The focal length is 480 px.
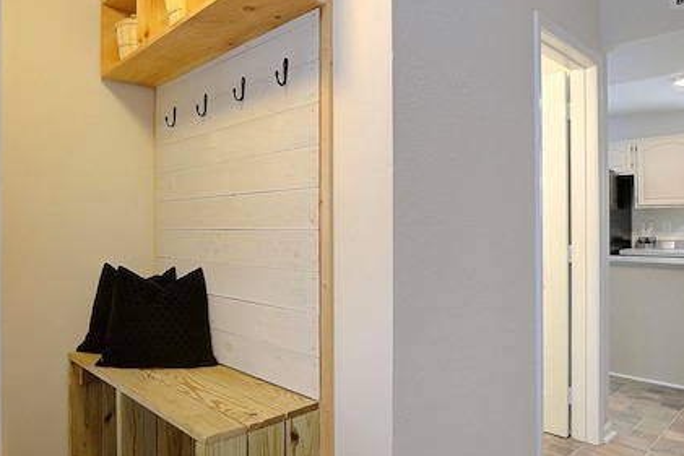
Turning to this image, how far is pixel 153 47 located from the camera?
1823mm

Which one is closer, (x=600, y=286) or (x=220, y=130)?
(x=220, y=130)

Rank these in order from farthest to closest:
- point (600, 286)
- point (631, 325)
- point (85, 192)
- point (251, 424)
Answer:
point (631, 325) → point (600, 286) → point (85, 192) → point (251, 424)

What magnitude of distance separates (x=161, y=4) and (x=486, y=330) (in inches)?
70.8

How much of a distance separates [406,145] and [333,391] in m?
0.78

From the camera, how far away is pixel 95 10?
84.4 inches

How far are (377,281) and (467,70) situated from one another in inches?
31.2

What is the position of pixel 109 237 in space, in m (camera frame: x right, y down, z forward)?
(-1.10, 0.05, 2.18)

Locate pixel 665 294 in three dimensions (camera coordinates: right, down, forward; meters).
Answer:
(2.16, 0.45, 3.50)

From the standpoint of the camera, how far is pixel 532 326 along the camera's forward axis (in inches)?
78.8

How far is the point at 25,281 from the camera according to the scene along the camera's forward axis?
75.2 inches

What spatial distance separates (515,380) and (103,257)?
184 centimetres

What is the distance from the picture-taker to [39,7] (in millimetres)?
1975

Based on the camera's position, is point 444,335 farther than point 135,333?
No

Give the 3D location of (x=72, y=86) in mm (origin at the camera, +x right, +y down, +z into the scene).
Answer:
(-1207, -631, 2063)

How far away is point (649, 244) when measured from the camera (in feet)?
18.7

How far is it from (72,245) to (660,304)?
12.1 ft

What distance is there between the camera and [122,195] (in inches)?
87.8

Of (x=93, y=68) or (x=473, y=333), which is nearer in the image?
(x=473, y=333)

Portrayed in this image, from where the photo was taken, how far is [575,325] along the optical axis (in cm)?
262

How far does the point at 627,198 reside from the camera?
5689 mm

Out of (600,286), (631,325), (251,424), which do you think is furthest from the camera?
(631,325)

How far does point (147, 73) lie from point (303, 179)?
3.51ft
